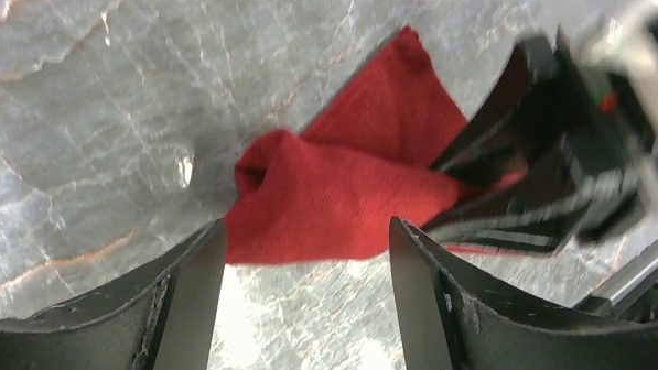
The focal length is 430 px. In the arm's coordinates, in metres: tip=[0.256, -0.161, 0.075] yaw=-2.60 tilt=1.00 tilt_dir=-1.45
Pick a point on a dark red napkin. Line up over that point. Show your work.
Dark red napkin: pixel (323, 191)
Where the gripper would land: (266, 222)
Error right in the picture ≈ 0.022 m
Error up in the picture ≈ 0.012 m
Picture right, in the arm's axes = (cos(yaw), sin(yaw)) = (cos(-2.60), sin(-2.60)) = (-0.857, -0.516)
Picture up, in the arm's axes = (-sin(yaw), cos(yaw)) = (0.516, -0.857)
Move = error right * picture right + error up * picture up = 0.022 * (-0.857, -0.516) + 0.012 * (0.516, -0.857) = (-0.013, -0.022) m
New position = tip + move = (0.256, -0.161) + (-0.013, -0.022) = (0.243, -0.183) m
Distance to move = sqrt((-0.013)^2 + (-0.022)^2) = 0.026 m
Lined up to begin with (within 0.02 m)? 0.026 >= 0.02, so no
